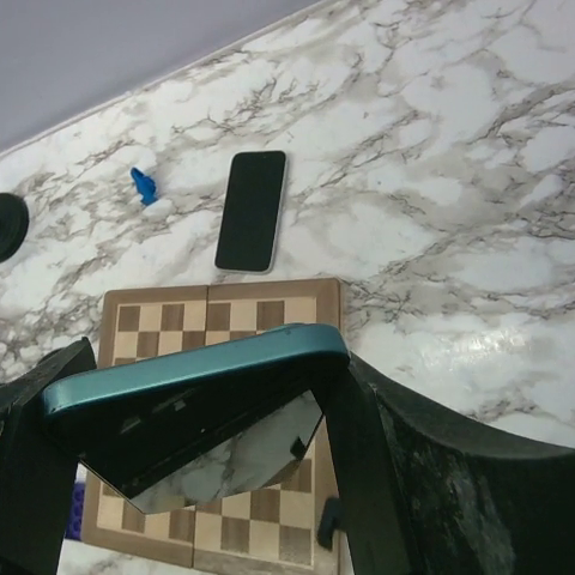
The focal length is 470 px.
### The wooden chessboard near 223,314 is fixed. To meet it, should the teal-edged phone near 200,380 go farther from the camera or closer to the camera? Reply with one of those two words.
Farther.

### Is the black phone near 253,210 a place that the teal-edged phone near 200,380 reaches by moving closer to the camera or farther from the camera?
Farther.

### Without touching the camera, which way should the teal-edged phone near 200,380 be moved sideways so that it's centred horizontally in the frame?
Right.

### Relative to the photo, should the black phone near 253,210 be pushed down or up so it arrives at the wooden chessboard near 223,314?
Down.

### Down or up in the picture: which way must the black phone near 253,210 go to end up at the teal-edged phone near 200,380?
Down.

